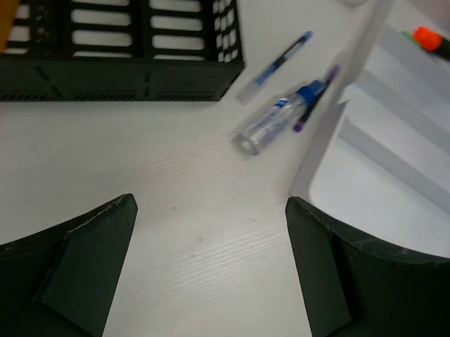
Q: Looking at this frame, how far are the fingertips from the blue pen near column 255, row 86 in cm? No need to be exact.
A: Measured from the fingertips, the blue pen near column 255, row 86 is 22 centimetres away.
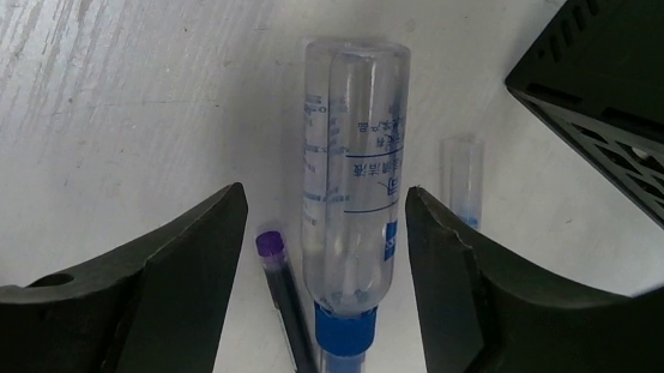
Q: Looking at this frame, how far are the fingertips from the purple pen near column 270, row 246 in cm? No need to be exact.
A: Measured from the fingertips, the purple pen near column 270, row 246 is 3 centimetres away.
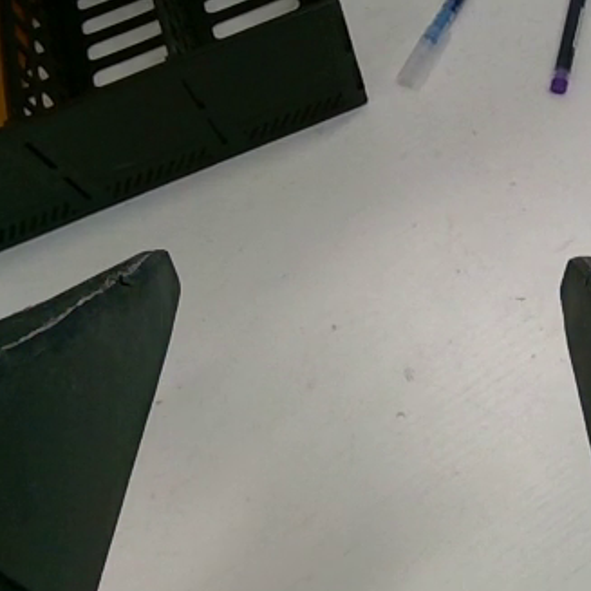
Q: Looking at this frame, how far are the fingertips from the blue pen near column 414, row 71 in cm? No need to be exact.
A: Measured from the fingertips, the blue pen near column 414, row 71 is 29 centimetres away.
